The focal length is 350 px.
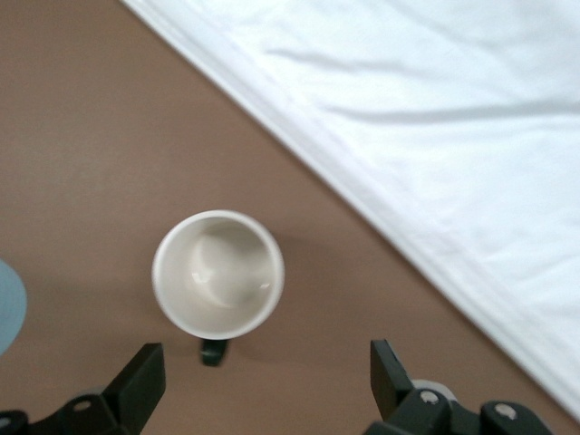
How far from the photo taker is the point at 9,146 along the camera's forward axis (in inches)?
12.85

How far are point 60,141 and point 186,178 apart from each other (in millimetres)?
124

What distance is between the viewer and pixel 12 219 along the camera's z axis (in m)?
0.324

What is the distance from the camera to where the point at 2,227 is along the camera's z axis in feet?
1.061

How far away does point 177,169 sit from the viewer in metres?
0.330

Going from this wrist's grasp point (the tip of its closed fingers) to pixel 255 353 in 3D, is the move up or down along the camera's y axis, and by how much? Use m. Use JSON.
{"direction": "down", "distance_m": 0.067}

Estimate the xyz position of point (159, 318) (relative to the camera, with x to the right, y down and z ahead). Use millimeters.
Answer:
(-124, 93, 326)

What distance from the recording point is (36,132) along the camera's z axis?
32.7 centimetres

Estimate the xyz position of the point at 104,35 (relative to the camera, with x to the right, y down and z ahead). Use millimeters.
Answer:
(-177, -173, 328)

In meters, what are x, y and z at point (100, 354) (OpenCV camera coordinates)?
(-0.179, 0.127, 0.324)

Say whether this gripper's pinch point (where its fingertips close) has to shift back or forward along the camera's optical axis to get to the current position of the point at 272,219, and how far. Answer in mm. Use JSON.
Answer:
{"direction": "forward", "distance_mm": 165}

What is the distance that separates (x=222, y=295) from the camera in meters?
0.308

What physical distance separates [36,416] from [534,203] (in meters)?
0.496

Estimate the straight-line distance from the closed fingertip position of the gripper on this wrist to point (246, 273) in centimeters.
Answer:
15.1

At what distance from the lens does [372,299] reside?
13.02 inches

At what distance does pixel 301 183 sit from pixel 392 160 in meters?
0.086

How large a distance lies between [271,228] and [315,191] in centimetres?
5.4

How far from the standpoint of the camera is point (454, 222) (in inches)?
12.45

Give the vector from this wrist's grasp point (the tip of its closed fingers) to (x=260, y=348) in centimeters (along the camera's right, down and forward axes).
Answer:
(-1.9, 6.2, 16.5)

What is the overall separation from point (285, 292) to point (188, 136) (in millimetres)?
173

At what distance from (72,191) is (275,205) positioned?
0.191m

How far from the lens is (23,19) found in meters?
0.330
